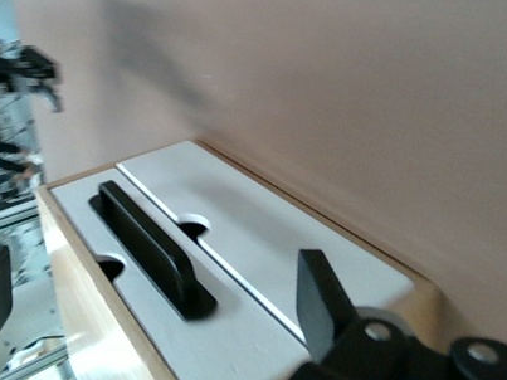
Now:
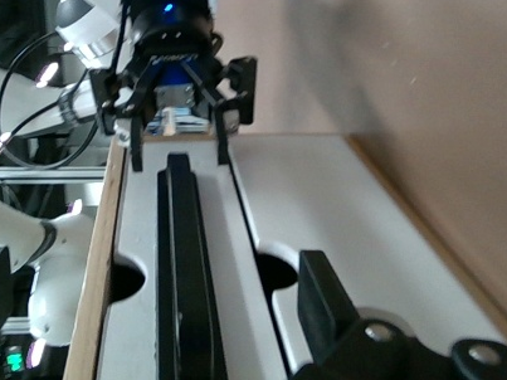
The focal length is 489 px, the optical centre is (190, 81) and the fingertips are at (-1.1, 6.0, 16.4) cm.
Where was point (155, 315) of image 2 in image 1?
[144, 274]
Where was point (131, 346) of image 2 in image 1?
[140, 293]
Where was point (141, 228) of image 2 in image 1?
[100, 236]
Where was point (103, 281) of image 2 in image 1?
[100, 270]
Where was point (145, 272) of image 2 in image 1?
[120, 258]
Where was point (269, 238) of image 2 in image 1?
[183, 213]
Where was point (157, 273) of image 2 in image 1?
[131, 254]
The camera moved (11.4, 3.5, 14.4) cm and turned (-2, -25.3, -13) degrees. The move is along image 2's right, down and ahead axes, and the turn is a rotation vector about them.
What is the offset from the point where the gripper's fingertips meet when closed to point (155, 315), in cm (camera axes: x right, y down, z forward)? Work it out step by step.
In image 1: (144, 274)
Lens distortion: small
Without the rotation = (144, 274) rotated by (2, 25.3, 13) degrees = (321, 271)
Parallax in x = 321 - 155 = 166 px
Pixels from centre = 321 - 190 = 131 px
Depth = (focal length * move right - pixels from centre * move ahead) / parallax = (489 * 11.4 - 131 * 14.4) / 166 = (5574.6 - 1886.4) / 166 = 3688.2 / 166 = 22.2 cm
Right of the camera = (x - centre x) * depth / focal length = (155 - 190) * 22.2 / 489 = -1.6 cm
Down from the camera = (y - centre y) * depth / focal length = (315 - 81) * 22.2 / 489 = 10.6 cm
From the fingertips = (right, down, depth) - fingertips = (-1.6, 10.6, 22.2) - (-1.1, 6.0, 16.4) = (-0.5, 4.6, 5.8) cm
Between the fingers? no
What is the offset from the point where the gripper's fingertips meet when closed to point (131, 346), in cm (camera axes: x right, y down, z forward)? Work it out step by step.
In image 1: (140, 293)
Lens distortion: small
Without the rotation = (140, 293) rotated by (2, 25.3, 13) degrees = (313, 287)
Parallax in x = 313 - 131 = 182 px
Pixels from centre = 313 - 190 = 123 px
Depth = (focal length * move right - pixels from centre * move ahead) / parallax = (489 * 11.4 - 123 * 14.4) / 182 = (5574.6 - 1771.2) / 182 = 3803.4 / 182 = 20.9 cm
Right of the camera ~ -2.6 cm
Down from the camera ~ 11.5 cm
From the fingertips = (right, down, depth) - fingertips = (-2.6, 11.5, 20.9) - (-1.1, 6.0, 16.4) = (-1.5, 5.5, 4.5) cm
Between the fingers? no
